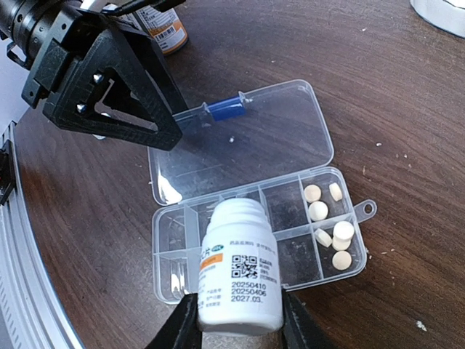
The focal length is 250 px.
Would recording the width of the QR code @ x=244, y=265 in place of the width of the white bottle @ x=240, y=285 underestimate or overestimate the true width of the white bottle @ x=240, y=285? Underestimate
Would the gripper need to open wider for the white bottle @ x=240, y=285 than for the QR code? Yes
